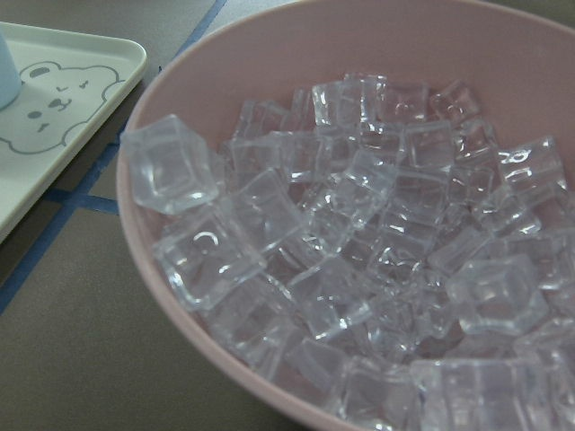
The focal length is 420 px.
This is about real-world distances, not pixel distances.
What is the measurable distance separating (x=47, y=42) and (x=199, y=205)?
302 millimetres

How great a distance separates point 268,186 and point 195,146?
0.04 metres

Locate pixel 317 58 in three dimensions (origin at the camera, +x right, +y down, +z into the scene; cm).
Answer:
(1.6, -8.5, 22.3)

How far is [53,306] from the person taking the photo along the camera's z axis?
0.21m

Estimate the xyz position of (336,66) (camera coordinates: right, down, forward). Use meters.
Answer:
(0.026, -0.082, 0.226)

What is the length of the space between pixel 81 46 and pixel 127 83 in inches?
3.31

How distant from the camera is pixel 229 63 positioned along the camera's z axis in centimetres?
20.1

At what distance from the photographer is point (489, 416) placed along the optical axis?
0.11 m

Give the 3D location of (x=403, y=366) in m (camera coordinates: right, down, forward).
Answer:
(0.033, 0.043, 0.121)

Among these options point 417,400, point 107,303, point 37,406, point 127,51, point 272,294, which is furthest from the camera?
point 127,51

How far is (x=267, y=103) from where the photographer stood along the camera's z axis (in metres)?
0.21

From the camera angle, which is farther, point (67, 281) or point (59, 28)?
point (59, 28)

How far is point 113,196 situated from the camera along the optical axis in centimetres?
25.3

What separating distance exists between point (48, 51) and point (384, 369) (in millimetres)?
371

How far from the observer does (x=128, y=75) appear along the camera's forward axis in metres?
0.33

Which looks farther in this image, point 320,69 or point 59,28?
point 59,28

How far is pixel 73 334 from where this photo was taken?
19.9cm

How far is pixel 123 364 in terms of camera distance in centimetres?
19.0

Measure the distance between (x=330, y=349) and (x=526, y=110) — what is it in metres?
0.16

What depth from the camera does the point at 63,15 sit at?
0.39 meters

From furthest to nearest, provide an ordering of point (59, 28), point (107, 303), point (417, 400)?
point (59, 28) → point (107, 303) → point (417, 400)

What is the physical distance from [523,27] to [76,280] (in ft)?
0.82
